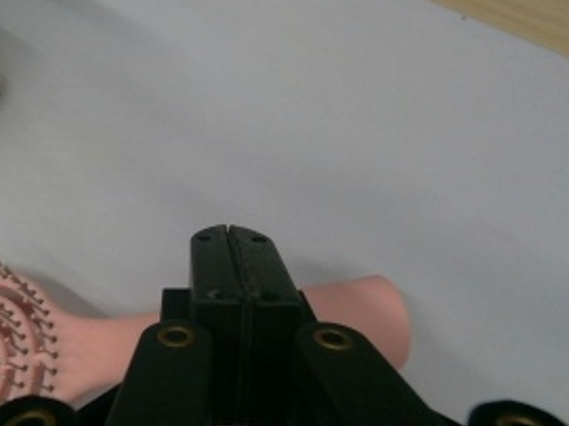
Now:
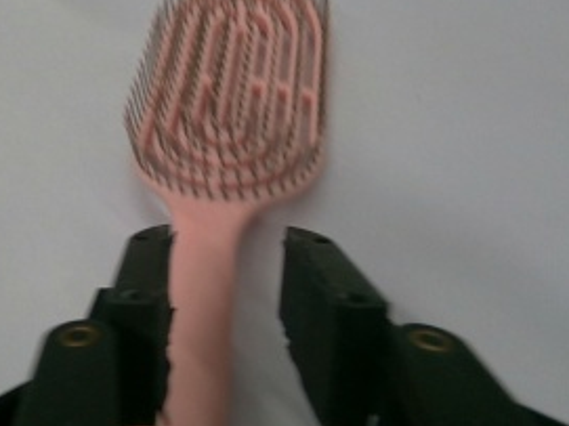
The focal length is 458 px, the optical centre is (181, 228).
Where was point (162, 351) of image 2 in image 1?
on the gripper
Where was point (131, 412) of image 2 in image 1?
on the gripper
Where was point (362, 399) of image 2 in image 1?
on the gripper
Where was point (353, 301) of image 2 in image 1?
on the gripper
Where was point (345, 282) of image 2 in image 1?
on the gripper
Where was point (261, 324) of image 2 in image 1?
out of view
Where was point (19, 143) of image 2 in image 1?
out of view
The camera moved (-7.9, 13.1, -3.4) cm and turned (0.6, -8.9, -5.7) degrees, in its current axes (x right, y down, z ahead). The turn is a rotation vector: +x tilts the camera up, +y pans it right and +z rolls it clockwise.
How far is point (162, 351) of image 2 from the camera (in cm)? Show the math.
Match in image 1: it moves with the camera, so can't triangulate
Depth by eye ≈ 7.5 cm
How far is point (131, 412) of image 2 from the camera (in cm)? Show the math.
Match in image 1: it moves with the camera, so can't triangulate
Depth by eye ≈ 7.3 cm
